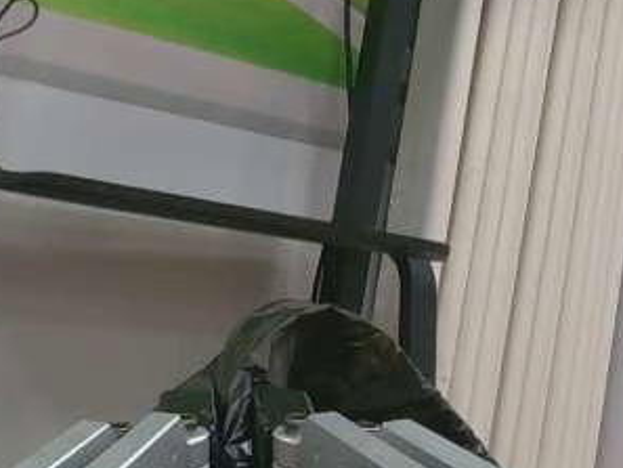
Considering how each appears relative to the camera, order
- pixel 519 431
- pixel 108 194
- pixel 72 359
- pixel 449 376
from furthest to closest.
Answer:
pixel 519 431, pixel 449 376, pixel 72 359, pixel 108 194

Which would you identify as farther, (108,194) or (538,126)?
(538,126)

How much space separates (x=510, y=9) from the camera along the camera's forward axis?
111.2cm

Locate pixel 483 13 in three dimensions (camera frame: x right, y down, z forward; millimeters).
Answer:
(220, -288, 1112)

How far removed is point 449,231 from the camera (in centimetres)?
110.0

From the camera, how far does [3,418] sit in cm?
92.2

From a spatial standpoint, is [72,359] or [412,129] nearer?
[72,359]

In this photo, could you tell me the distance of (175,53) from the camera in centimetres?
100.4

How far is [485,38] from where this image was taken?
1104 millimetres

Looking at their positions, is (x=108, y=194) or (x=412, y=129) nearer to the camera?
(x=108, y=194)

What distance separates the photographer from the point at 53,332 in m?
0.948

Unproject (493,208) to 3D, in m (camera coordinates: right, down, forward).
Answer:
(0.233, -0.033, 1.121)

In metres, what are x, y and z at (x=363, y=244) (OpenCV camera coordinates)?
(0.049, 0.010, 0.828)

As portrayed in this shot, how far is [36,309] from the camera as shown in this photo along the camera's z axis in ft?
3.061

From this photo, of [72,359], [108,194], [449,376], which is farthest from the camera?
[449,376]

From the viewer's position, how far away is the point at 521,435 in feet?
3.880

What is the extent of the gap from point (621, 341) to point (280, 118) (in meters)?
0.616

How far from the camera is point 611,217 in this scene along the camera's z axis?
1.249 metres

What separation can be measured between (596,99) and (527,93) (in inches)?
5.20

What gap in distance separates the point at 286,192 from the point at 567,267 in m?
0.409

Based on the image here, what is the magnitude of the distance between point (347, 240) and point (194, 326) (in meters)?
0.324

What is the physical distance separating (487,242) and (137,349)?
0.473 metres
